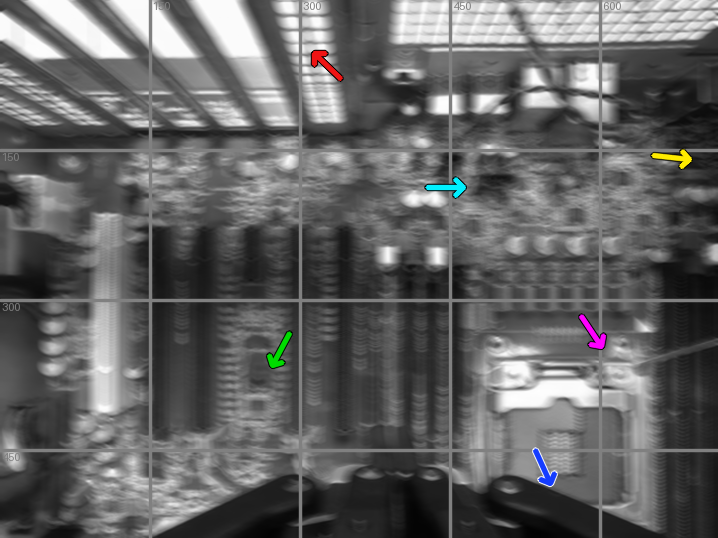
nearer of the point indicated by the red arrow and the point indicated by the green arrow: the point indicated by the red arrow
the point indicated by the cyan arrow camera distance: 20.1 cm
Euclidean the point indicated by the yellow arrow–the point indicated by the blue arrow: 16.0 cm
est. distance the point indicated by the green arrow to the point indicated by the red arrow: 13.1 cm
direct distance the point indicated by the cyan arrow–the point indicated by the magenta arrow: 9.5 cm
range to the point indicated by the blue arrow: 19.5 cm
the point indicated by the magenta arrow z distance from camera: 19.8 cm
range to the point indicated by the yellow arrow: 19.9 cm
